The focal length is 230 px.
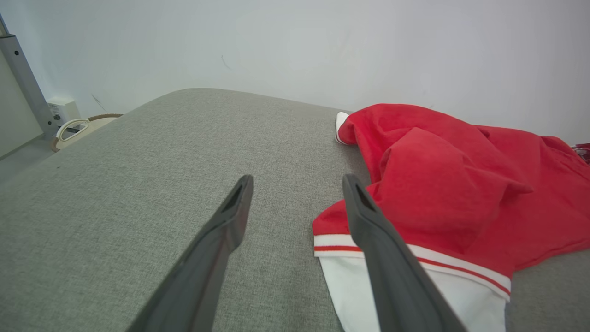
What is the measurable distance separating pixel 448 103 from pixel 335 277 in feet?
1.948

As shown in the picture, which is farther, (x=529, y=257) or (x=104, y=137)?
(x=104, y=137)

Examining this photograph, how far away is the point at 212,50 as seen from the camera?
56.7 cm

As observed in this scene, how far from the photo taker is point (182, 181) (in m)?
0.218

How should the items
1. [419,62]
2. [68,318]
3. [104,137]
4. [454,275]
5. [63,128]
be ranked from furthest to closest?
[63,128] > [419,62] > [104,137] > [454,275] > [68,318]

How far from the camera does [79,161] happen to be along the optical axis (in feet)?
0.780

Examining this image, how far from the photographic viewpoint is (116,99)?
0.668 m

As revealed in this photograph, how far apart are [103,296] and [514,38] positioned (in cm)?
79.4

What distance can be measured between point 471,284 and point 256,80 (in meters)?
0.575

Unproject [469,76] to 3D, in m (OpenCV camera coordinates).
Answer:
(0.429, -0.200, 0.525)

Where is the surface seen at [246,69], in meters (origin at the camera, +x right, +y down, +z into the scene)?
(-0.118, -0.233, 0.583)

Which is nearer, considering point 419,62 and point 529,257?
point 529,257

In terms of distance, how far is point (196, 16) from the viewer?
53.3 centimetres

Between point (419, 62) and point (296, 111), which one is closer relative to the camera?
point (296, 111)

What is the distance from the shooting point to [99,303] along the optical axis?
137mm

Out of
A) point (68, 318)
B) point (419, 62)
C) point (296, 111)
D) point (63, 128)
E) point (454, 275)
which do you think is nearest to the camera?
point (68, 318)

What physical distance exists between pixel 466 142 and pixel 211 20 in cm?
57.9

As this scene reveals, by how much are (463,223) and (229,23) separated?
59.5cm

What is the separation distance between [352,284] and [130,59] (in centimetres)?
75.4

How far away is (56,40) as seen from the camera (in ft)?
1.968

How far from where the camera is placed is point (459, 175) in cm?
17.5

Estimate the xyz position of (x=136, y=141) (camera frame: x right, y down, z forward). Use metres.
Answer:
(-0.189, -0.021, 0.270)

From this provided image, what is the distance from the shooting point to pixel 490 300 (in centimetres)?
15.4
